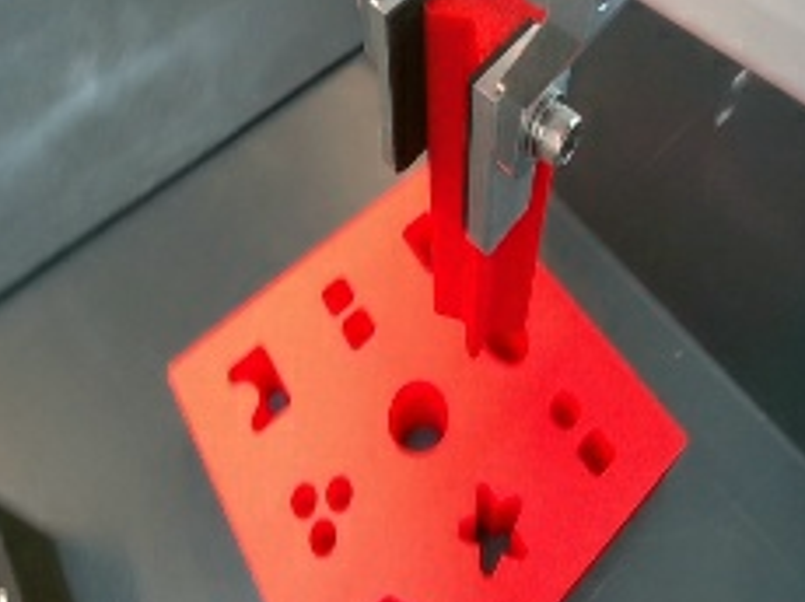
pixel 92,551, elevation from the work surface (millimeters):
0
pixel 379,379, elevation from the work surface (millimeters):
49
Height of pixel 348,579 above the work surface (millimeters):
49
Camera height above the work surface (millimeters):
349
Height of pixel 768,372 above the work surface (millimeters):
22
